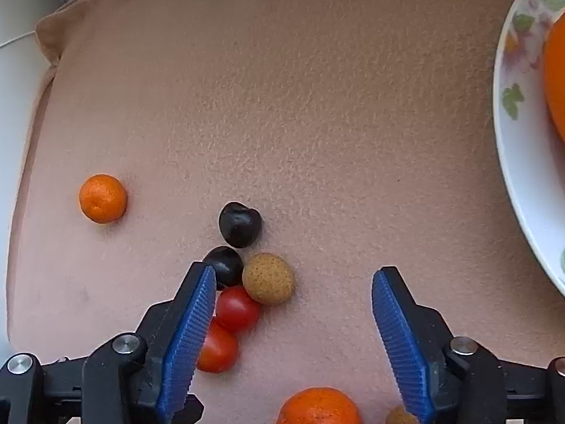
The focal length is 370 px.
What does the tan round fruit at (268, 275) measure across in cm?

I'd estimate 2.6 cm.

